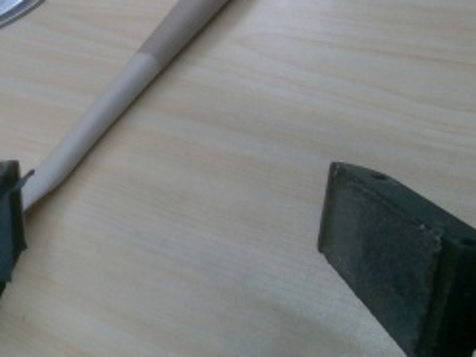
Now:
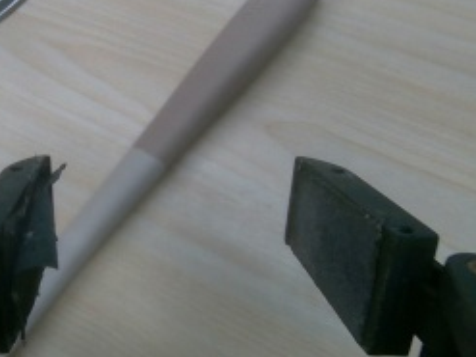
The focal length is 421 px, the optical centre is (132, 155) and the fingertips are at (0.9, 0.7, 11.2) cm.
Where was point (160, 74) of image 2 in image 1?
[154, 21]
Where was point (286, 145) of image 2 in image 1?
[254, 49]
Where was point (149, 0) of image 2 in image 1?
out of view
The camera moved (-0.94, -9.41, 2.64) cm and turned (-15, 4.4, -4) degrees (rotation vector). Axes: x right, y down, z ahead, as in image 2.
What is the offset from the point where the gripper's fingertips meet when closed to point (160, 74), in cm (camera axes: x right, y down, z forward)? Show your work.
In image 1: (154, 21)
Lens distortion: small
Without the rotation = (154, 21) rotated by (15, -4.4, 4) degrees = (137, -113)
Disparity in y = -113 − 74 = -187 px
Pixels from centre = -113 − 155 = -268 px
Depth = (focal length × move down − pixels from centre × move ahead) / disparity = (421 × (-9.41) − (-268) × 2.64) / (-187) = (-3961.61 − (-707.52)) / (-187) = -3254.09 / (-187) = 17.4 cm
Right of the camera = (x − centre x) × depth / focal length = (160 − 132) × 17.4 / 421 = 1.2 cm
Down from the camera = (y − centre y) × depth / focal length = (74 − 155) × 17.4 / 421 = -3.3 cm
From the fingertips = (right, down, depth) − fingertips = (1.2, -3.3, 17.4) − (0.9, 0.7, 11.2) = (0.3, -4.0, 6.2) cm
Would closing now pinch that exact spot? no
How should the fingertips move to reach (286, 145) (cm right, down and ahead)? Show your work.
In image 1: (254, 49)
Lens distortion: small
Without the rotation = (254, 49) rotated by (15, -4.4, 4) degrees = (242, -67)
Disparity in y = -67 − 145 = -212 px
Pixels from centre = -67 − 155 = -222 px
Depth = (focal length × move down − pixels from centre × move ahead) / disparity = (421 × (-9.41) − (-222) × 2.64) / (-212) = (-3961.61 − (-586.08)) / (-212) = -3375.53 / (-212) = 15.9 cm
Right of the camera = (x − centre x) × depth / focal length = (286 − 132) × 15.9 / 421 = 5.8 cm
Down from the camera = (y − centre y) × depth / focal length = (145 − 155) × 15.9 / 421 = -0.4 cm
From the fingertips = (right, down, depth) − fingertips = (5.8, -0.4, 15.9) − (0.9, 0.7, 11.2) = (4.9, -1.1, 4.7) cm
Would closing now pinch that exact spot? no
